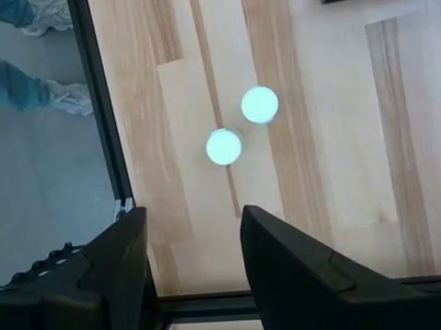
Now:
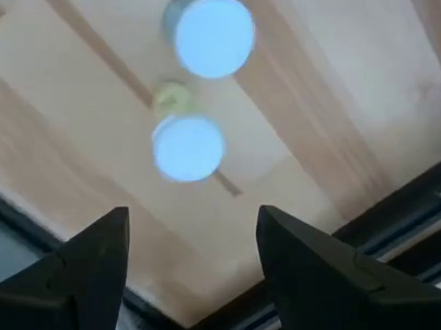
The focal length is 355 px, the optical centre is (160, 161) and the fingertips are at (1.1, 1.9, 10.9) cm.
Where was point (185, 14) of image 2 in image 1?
[253, 88]
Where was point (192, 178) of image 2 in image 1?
[217, 161]
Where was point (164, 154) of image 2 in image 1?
[211, 142]
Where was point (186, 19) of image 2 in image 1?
[251, 86]
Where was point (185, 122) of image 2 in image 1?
[228, 133]
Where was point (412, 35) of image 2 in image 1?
[382, 178]
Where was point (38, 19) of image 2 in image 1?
[194, 68]
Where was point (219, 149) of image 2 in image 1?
[237, 153]
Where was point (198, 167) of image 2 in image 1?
[223, 156]
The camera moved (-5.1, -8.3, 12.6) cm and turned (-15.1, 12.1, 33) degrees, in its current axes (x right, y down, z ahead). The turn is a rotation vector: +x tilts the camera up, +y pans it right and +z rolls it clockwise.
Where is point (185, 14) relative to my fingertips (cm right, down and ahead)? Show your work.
Match in image 1: (253, 88)
Lens distortion: small
Without the rotation = (253, 88) rotated by (15.1, -12.1, -33) degrees = (98, -32)
Parallax in x = 98 - 185 = -87 px
Pixels from centre = 98 - 160 = -62 px
Depth = (focal length * move right - pixels from centre * move ahead) / parallax = (355 * (-5.1) - (-62) * 12.6) / (-87) = (-1810.5 - (-781.2)) / (-87) = -1029.3 / (-87) = 11.8 cm
Right of the camera = (x - centre x) * depth / focal length = (185 - 160) * 11.8 / 355 = 0.8 cm
Down from the camera = (y - centre y) * depth / focal length = (14 - 161) * 11.8 / 355 = -4.9 cm
Offset = (right, down, depth) - fingertips = (0.8, -4.9, 11.8) - (1.1, 1.9, 10.9) = (-0.3, -6.8, 0.9) cm
Between the fingers? no
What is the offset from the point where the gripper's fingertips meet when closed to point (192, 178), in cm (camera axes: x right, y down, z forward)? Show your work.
Match in image 1: (217, 161)
Lens distortion: small
Without the rotation = (217, 161) rotated by (15.1, -12.1, -33) degrees = (109, 59)
Parallax in y = 59 - 178 = -119 px
Pixels from centre = 59 - 161 = -102 px
Depth = (focal length * move down - pixels from centre * move ahead) / parallax = (355 * (-8.3) - (-102) * 12.6) / (-119) = (-2946.5 - (-1285.2)) / (-119) = -1661.3 / (-119) = 14.0 cm
Right of the camera = (x - centre x) * depth / focal length = (192 - 160) * 14.0 / 355 = 1.3 cm
Down from the camera = (y - centre y) * depth / focal length = (178 - 161) * 14.0 / 355 = 0.7 cm
Offset = (right, down, depth) - fingertips = (1.3, 0.7, 14.0) - (1.1, 1.9, 10.9) = (0.2, -1.2, 3.1) cm
Between the fingers? no
